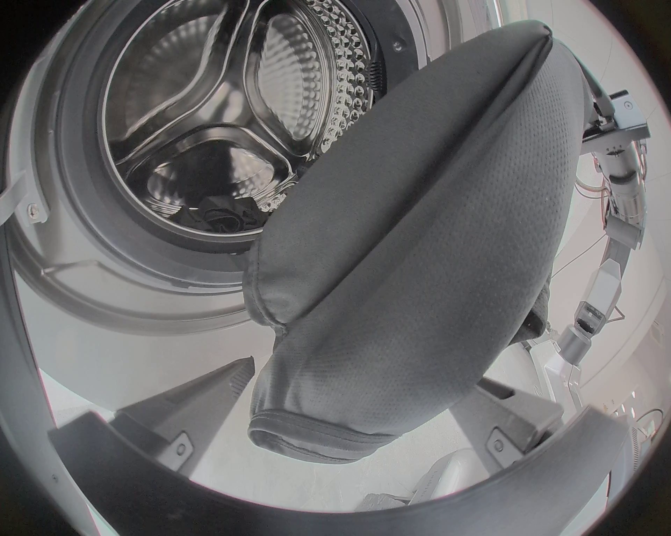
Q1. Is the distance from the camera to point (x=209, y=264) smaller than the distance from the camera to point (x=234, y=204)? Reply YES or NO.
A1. YES.

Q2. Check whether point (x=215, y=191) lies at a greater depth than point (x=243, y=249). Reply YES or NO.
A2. YES.

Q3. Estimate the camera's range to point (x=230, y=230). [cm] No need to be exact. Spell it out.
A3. Twenty-four centimetres.

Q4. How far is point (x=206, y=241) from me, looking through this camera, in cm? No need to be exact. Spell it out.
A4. Nineteen centimetres.

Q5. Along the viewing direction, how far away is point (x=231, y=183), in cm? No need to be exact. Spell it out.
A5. Thirty-seven centimetres.

